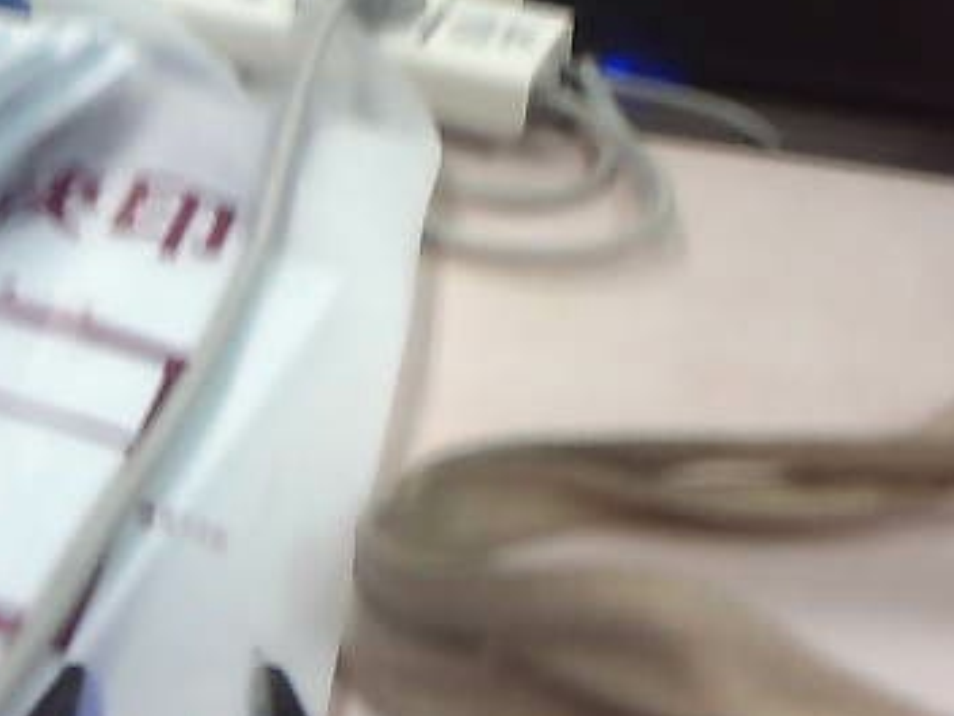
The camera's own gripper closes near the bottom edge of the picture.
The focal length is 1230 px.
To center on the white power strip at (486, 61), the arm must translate right.
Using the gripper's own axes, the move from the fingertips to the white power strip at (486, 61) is 0.079 m to the right, 0.104 m down and 0.372 m forward.
